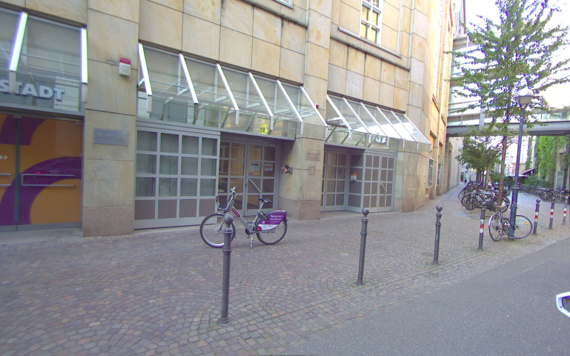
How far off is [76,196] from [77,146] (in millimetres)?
1051

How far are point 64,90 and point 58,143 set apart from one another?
1.37 metres

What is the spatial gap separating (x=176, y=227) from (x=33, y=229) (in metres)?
2.69

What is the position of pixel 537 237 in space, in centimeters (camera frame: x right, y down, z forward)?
(713, 157, 833)

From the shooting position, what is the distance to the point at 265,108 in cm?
675

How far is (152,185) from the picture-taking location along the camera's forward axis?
663 centimetres

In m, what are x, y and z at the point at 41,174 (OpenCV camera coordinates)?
(-5.03, -0.11, 5.98)

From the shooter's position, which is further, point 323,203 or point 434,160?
point 434,160

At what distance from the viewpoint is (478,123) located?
21940mm

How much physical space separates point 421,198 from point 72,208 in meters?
14.1

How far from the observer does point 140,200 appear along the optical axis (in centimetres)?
654

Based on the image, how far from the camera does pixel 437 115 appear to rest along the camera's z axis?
61.6 feet

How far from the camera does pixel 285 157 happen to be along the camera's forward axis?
9194mm

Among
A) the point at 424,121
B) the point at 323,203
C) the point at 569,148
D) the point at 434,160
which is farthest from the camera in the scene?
the point at 569,148

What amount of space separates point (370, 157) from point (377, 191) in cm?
132

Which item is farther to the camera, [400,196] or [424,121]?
[424,121]

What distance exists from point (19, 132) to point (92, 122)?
161 cm

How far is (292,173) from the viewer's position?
884 centimetres

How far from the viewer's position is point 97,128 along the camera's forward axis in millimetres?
5600

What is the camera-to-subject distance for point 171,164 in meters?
6.96

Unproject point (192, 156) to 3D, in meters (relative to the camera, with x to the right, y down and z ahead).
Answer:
(-2.33, -0.57, 7.21)

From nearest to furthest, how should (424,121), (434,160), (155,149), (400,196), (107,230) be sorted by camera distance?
1. (107,230)
2. (155,149)
3. (400,196)
4. (424,121)
5. (434,160)

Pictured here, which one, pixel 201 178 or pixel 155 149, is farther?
pixel 201 178
